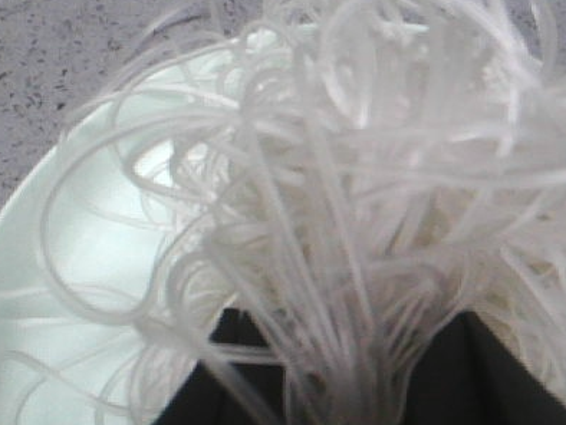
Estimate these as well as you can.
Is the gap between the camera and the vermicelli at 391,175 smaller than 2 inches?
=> no
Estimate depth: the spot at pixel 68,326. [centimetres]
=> approx. 17.4 centimetres
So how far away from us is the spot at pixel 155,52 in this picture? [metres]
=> approx. 0.215 metres
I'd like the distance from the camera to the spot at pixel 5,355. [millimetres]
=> approx. 167 millimetres
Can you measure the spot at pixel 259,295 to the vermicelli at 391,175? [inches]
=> approx. 1.1 inches
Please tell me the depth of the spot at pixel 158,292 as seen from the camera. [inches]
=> approx. 6.8 inches
